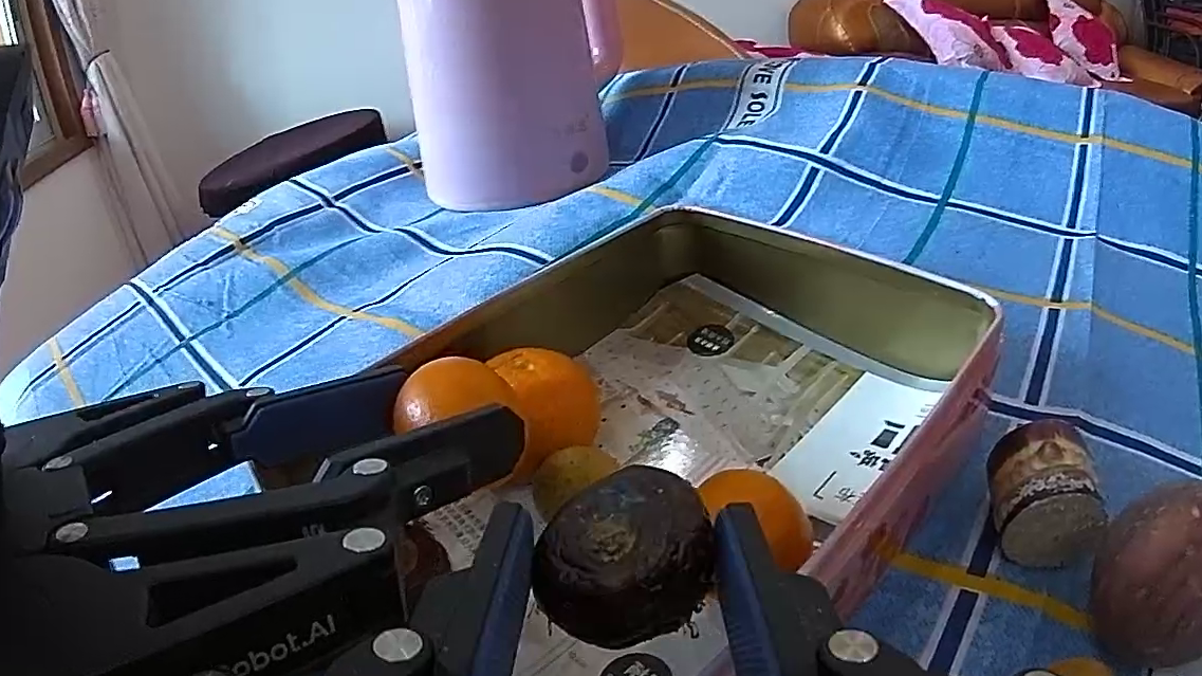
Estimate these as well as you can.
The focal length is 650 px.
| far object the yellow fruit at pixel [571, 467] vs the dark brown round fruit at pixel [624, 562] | the yellow fruit |
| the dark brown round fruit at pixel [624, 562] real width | 0.035 meters |
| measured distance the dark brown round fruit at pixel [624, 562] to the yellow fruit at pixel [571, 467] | 0.077 meters |
